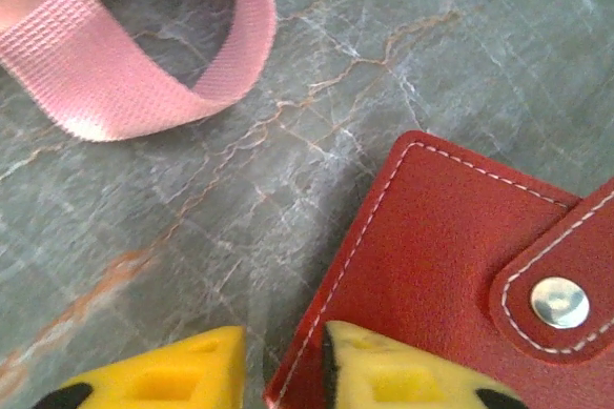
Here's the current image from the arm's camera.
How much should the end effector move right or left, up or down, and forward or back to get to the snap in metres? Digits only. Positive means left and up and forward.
(-0.055, 0.017, -0.005)
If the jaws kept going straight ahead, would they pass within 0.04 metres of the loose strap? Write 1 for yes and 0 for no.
0
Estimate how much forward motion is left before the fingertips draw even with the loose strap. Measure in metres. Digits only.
0.013
